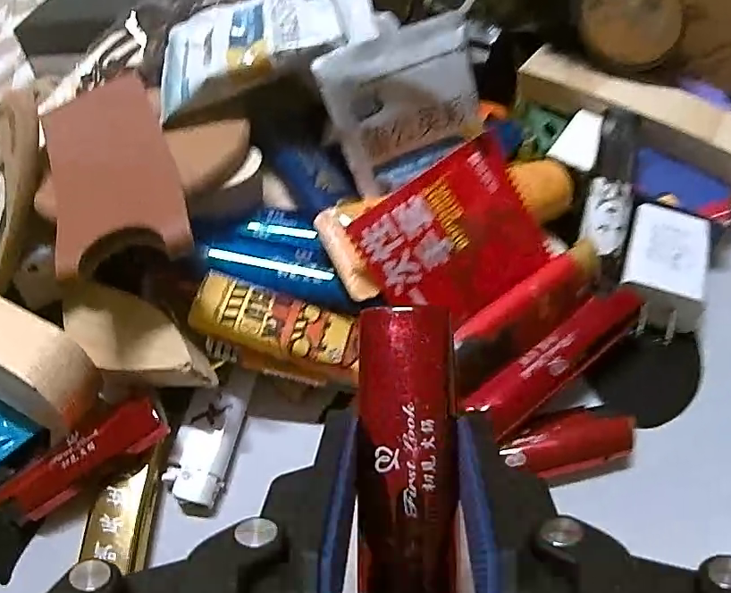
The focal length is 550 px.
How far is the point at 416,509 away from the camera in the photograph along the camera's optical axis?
10.6cm

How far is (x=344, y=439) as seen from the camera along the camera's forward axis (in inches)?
4.19

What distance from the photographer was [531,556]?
7.3cm

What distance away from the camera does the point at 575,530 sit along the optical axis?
0.241 feet

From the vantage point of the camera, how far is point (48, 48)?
29.6cm

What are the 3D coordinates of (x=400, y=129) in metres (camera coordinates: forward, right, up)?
(0.189, 0.012, 0.059)

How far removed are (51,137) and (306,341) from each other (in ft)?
0.394

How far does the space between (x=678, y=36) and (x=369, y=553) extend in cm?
24.5

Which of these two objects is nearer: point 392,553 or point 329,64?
point 392,553

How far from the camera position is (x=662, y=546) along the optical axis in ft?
0.479

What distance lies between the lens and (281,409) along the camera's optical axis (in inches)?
7.01

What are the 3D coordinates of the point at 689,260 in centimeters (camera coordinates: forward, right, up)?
(16.8, 11.3, 1.2)

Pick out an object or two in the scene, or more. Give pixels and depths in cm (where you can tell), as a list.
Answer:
- glossy red lighter [407,463]: 10.8 cm
- wooden block [642,106]
- white charger plug [668,258]: 16.9 cm
- yellow printed tube [275,316]: 16.9 cm
- red snack packet [445,231]: 17.4 cm

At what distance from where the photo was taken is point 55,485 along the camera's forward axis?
6.09 inches

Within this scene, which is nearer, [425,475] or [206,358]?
[425,475]

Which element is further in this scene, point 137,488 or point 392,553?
point 137,488

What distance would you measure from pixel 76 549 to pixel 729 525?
221mm

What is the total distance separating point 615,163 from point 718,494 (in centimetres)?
12.6
